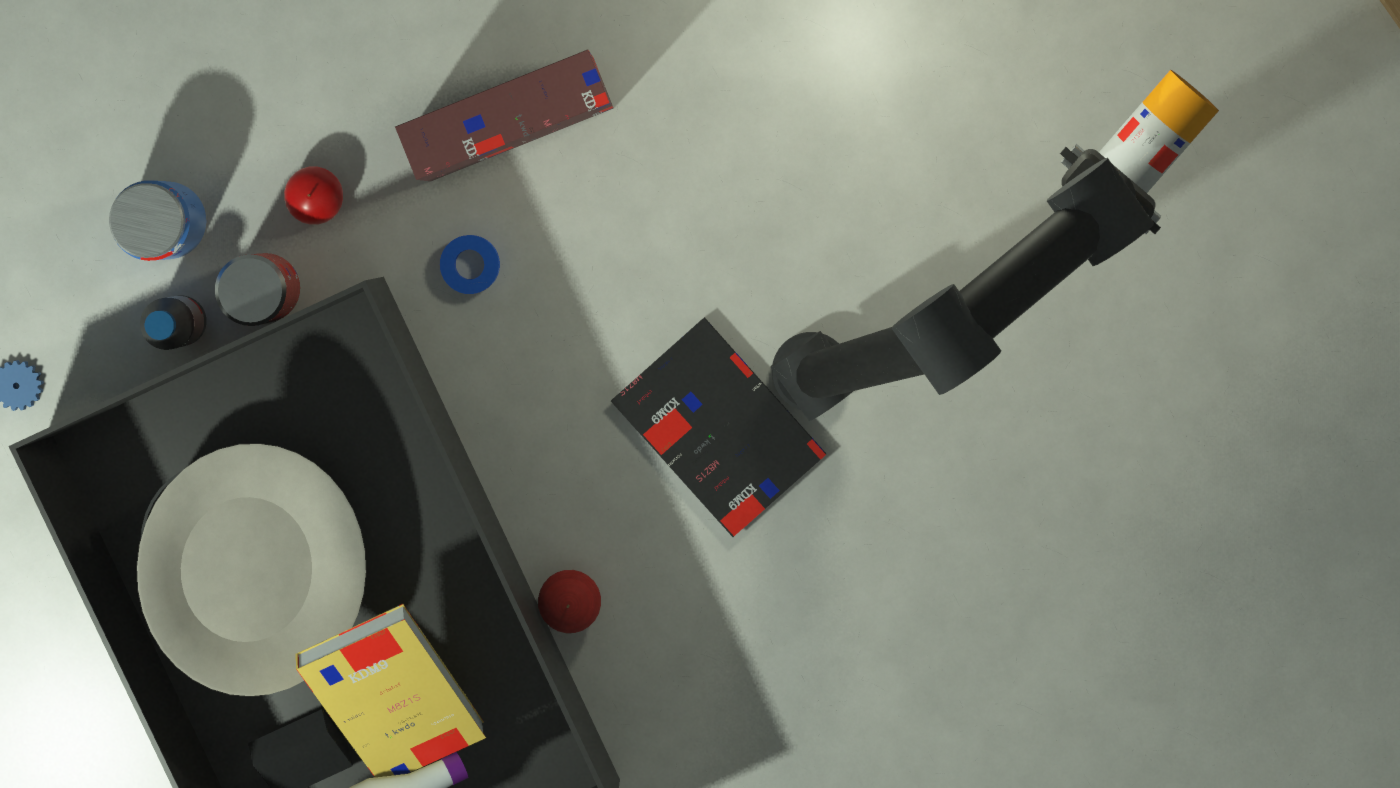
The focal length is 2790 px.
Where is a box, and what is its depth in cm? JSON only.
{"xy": [301, 753], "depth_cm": 296.3}
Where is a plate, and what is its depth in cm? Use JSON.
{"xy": [249, 567], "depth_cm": 287.1}
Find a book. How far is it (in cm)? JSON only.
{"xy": [390, 694], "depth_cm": 284.0}
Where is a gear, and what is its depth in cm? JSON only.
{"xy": [24, 382], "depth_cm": 298.7}
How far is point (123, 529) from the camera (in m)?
3.007
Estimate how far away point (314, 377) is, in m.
2.997
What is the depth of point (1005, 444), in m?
3.006
